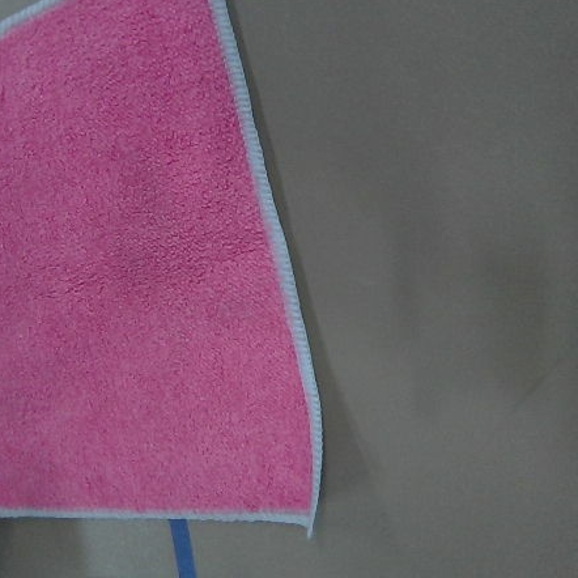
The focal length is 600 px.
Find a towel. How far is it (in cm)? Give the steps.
Pixel: (64, 182)
Edges: (27, 9), (141, 515)
Size in pixels = sqrt((141 - 27)^2 + (515 - 9)^2) = 519 px
Physical size: about 24.4 cm
Depth = focal length * physical size / size in pixels = 600 * 24.4 / 519 = 28.2 cm
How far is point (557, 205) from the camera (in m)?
0.195
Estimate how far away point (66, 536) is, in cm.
31.9
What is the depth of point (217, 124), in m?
0.242
